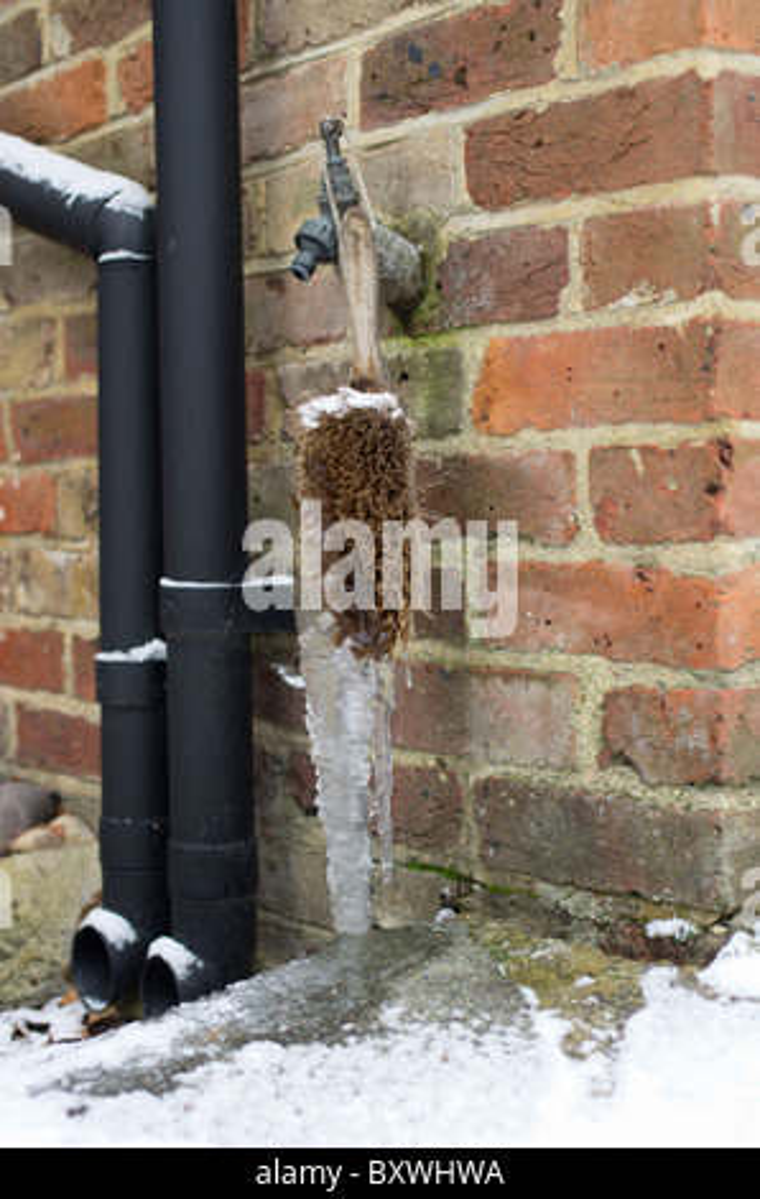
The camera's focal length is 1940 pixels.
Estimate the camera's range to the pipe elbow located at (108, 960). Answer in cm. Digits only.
144

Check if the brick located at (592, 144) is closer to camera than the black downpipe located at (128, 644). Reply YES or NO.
YES

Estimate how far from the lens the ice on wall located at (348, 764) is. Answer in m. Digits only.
1.28

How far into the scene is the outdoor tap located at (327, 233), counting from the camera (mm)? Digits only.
1227

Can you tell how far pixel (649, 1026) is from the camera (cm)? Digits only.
110

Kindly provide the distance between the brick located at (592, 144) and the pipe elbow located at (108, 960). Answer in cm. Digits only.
69

